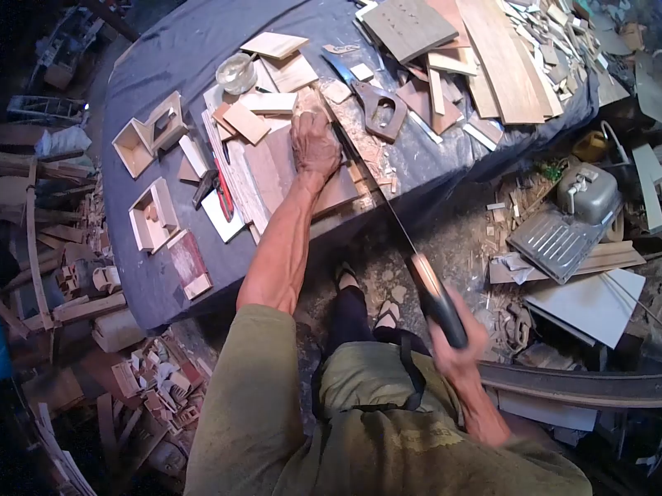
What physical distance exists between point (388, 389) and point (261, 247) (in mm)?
332

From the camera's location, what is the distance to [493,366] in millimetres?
1013

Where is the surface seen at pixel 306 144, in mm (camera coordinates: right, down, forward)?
(-43, -165, 384)

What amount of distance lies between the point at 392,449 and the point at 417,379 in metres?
0.277

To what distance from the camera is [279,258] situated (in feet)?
0.970

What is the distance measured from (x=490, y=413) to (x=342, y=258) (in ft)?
3.380

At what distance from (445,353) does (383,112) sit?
464 mm

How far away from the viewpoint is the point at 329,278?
1330 millimetres

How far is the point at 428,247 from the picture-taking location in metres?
1.229

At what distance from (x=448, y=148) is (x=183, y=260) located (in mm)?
618

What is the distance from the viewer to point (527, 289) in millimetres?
1090

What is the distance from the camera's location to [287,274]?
0.299m

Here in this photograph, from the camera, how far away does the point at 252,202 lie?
0.469m

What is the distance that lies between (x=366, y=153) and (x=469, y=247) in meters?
0.999

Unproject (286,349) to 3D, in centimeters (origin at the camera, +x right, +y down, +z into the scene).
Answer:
(-4.3, 9.5, 22.2)

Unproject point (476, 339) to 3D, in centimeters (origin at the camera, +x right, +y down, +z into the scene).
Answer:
(17.9, 11.6, 26.5)

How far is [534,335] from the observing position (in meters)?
1.062

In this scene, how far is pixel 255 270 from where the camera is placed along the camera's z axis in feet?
0.908
